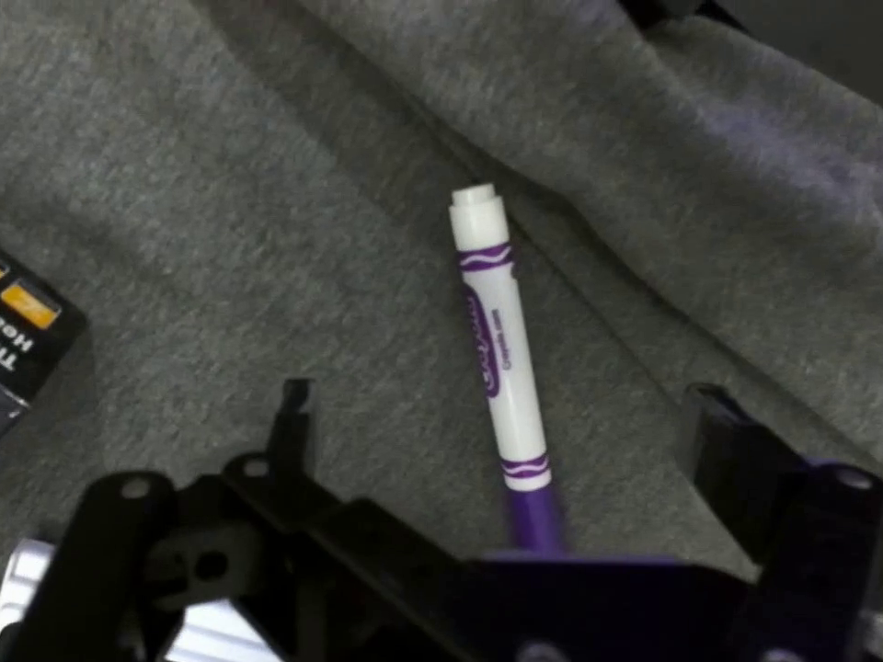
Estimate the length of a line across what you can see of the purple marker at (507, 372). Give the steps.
True size ~ 1.5 cm
Opposite edges: (483, 377), (533, 367)
Apparent size = sqrt((533 - 483)**2 + (377 - 367)**2) = 51 px
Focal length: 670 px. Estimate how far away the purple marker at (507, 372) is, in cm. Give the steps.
Distance = focal length * true size / apparent size = 670 * 1.5 / 51 = 19.7 cm
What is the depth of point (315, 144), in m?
0.19
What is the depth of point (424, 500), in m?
0.22
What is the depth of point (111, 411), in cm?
20.8
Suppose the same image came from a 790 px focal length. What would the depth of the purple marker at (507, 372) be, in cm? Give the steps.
Distance = focal length * true size / apparent size = 790 * 1.5 / 51 = 23.2 cm
